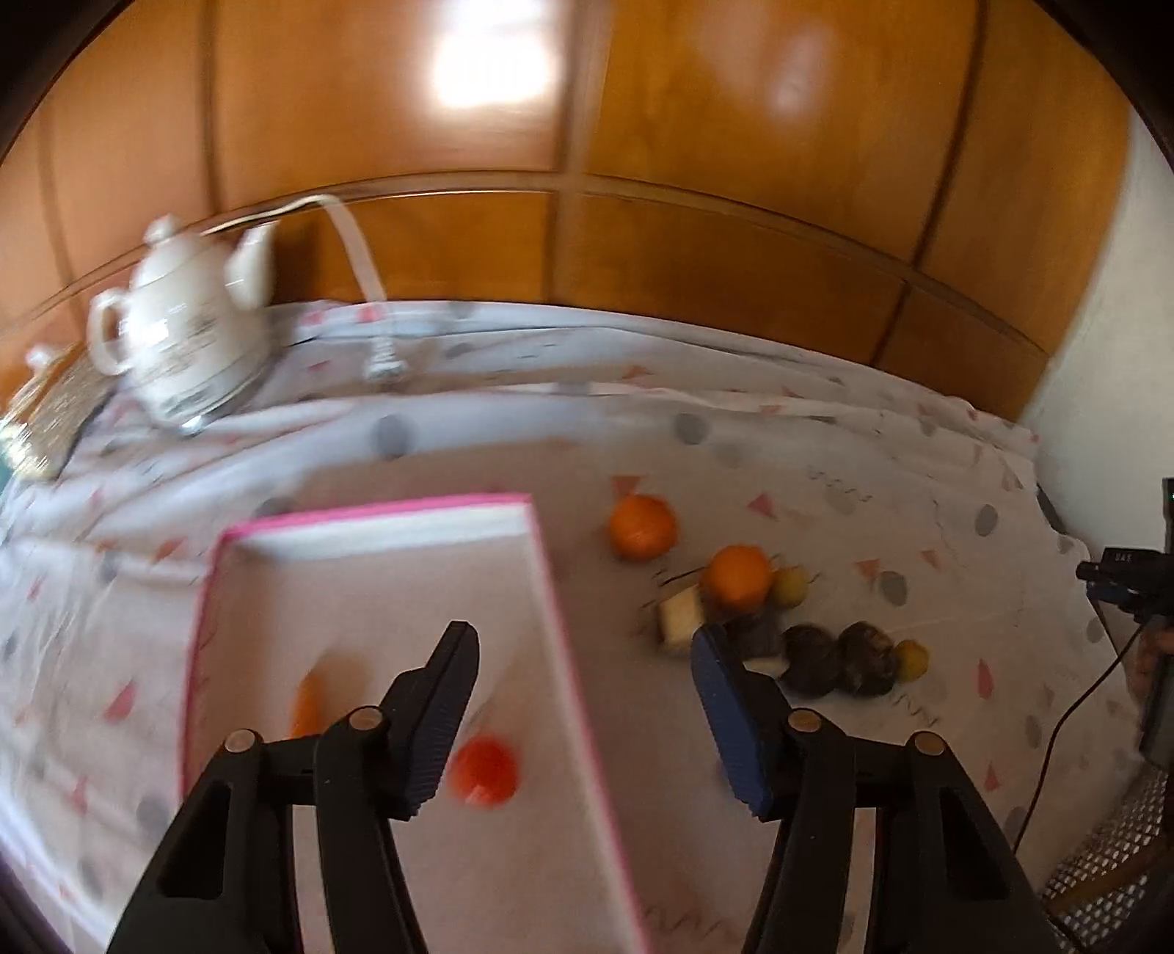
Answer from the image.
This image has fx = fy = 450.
<question>Would pushing the large round orange located at (642,528) away from the white ceramic kettle located at (218,339) send it rightward in this image?</question>
<answer>yes</answer>
<question>If the picture were rotated 90 degrees to the left, would the large round orange located at (642,528) sit below or above the white ceramic kettle located at (218,339)?</question>
<answer>above</answer>
<question>If this photo were flipped vertically, which side would the pink-edged white rectangular box located at (356,591) be on, left or right?</question>
<answer>left</answer>
<question>Does hugging the right side of the frame give less or more clearance from the pink-edged white rectangular box located at (356,591) than hugging the left side?</question>
<answer>more</answer>
